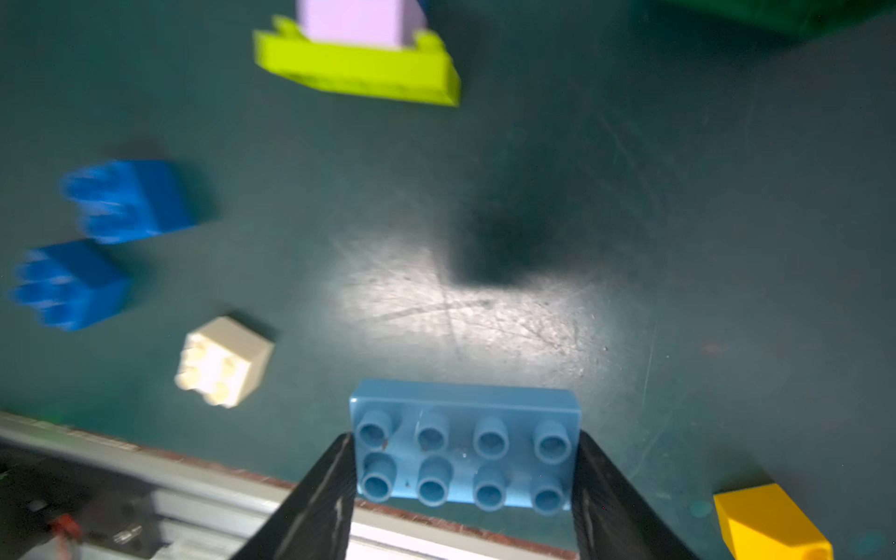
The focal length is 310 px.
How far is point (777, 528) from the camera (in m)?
0.152
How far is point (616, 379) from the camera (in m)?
0.162
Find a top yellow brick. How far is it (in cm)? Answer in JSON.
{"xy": [409, 74], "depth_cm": 10.4}
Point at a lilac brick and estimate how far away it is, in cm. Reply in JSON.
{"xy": [381, 24], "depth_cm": 10.1}
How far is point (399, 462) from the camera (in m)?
0.088
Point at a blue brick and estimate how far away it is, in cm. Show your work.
Position in the image: (471, 444)
Endpoints: (355, 440), (575, 453)
Size in pixels = sqrt((575 - 355)^2 + (453 - 440)^2) = 220 px
Physical size: about 5.8 cm
Distance = focal length * physical size / size in pixels = 310 * 5.8 / 220 = 8.2 cm
